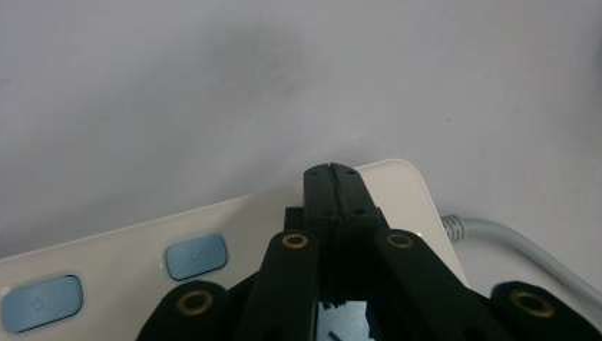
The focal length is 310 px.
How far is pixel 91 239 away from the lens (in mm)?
93

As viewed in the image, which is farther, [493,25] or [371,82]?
[493,25]

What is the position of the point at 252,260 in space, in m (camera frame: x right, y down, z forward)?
(-0.016, 0.029, 0.102)

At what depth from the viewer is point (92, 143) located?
0.130 m

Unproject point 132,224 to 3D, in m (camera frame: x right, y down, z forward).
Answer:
(-0.068, 0.022, 0.124)

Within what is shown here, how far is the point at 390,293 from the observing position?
64 millimetres

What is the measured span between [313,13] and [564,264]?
0.194m

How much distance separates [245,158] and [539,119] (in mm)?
185

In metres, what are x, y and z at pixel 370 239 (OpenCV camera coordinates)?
(0.017, 0.017, 0.075)

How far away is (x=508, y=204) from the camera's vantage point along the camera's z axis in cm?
16.9

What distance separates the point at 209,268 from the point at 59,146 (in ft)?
0.287

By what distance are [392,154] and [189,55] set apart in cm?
11.4

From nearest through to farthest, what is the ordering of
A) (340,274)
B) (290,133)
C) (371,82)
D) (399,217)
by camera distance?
(340,274) → (399,217) → (290,133) → (371,82)

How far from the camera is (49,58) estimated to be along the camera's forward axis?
5.41 inches

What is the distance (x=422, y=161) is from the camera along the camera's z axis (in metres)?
0.165

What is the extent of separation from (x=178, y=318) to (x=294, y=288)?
0.021 m

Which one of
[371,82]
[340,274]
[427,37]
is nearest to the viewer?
[340,274]

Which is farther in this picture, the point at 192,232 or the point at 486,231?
the point at 486,231

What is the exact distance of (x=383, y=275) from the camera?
2.64 inches

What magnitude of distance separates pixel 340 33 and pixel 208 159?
0.353ft

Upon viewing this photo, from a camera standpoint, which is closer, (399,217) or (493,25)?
(399,217)

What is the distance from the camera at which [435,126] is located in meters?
0.175

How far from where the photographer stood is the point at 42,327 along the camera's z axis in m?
0.084
